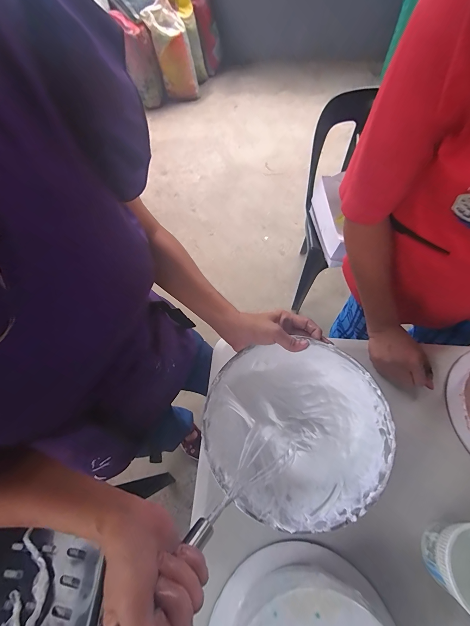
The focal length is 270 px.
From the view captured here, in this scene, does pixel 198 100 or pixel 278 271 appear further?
pixel 198 100

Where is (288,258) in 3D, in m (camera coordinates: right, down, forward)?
(0.301, -0.307, 1.511)

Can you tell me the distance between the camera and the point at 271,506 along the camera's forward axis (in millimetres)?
369

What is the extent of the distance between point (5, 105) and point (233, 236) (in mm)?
1512

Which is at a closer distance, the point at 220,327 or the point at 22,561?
the point at 220,327

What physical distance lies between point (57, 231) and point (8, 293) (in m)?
0.058

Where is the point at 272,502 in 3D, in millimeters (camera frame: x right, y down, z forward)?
(53, 265, 376)

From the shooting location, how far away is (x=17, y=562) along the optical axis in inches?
25.15

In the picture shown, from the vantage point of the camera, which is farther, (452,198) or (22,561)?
(22,561)

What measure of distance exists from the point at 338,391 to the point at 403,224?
294mm

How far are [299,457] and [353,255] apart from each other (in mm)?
356

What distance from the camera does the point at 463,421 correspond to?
1.433ft

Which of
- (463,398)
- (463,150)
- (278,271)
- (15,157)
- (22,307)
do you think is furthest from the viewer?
(278,271)

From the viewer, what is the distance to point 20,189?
0.585 feet

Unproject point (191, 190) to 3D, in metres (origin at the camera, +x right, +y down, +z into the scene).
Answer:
(-0.288, -0.818, 1.789)

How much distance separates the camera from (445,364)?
476 millimetres

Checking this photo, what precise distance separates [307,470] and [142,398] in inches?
10.39

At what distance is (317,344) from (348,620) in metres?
0.295

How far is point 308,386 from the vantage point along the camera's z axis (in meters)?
0.414

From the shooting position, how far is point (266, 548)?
0.381 m

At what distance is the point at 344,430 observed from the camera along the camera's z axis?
389 millimetres

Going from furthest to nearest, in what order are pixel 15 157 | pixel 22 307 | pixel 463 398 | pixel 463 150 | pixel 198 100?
pixel 198 100
pixel 463 398
pixel 463 150
pixel 22 307
pixel 15 157

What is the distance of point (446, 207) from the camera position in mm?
345
